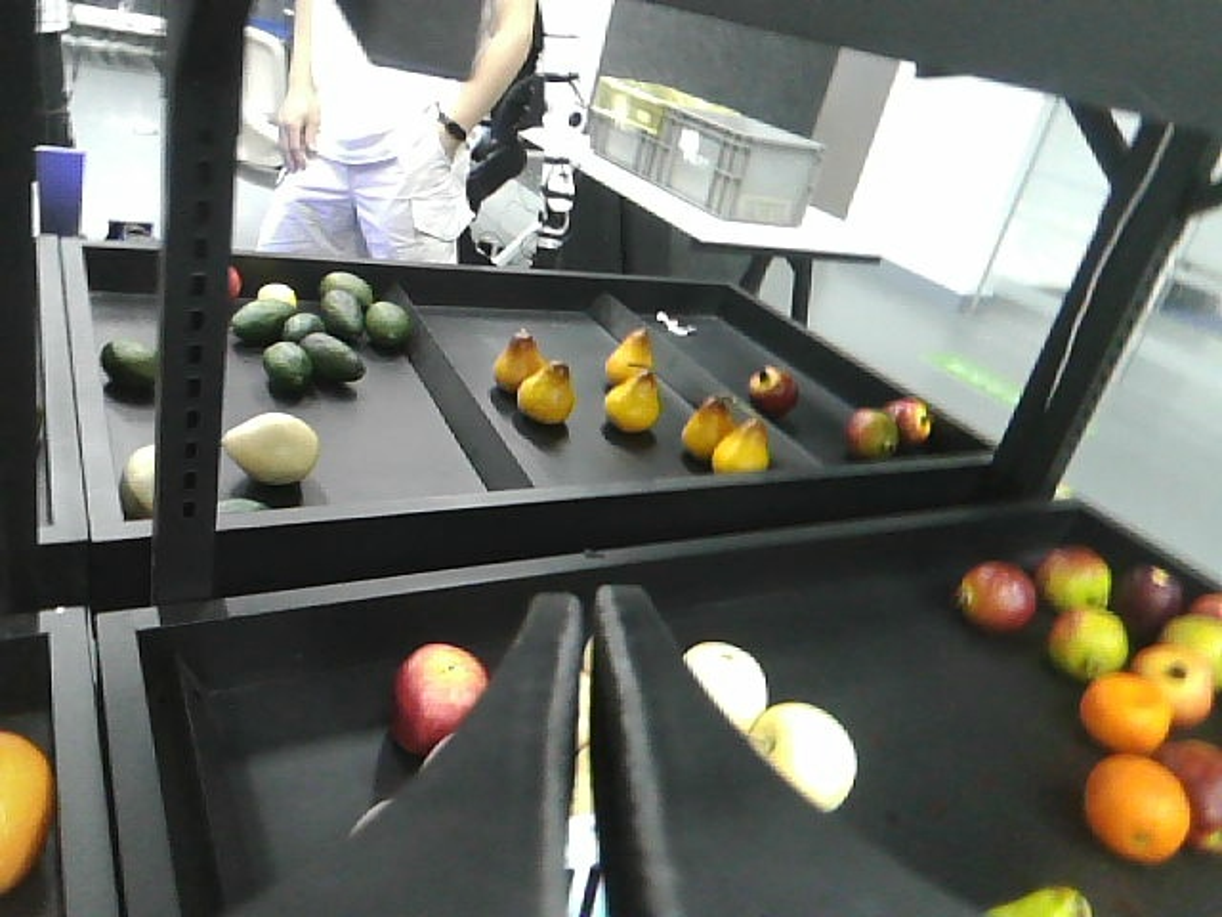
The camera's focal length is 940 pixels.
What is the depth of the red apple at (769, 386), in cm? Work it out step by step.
Physical size ~ 7.5 cm
Edge pixels: (756, 373), (791, 408)
Size in the image = sqrt((791 - 756)**2 + (408 - 373)**2) = 49 px
Depth = focal length * physical size / size in the image = 940 * 7.5 / 49 = 143.9 cm
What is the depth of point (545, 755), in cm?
8.3
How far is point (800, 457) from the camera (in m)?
1.27
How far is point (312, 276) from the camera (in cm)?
146.6
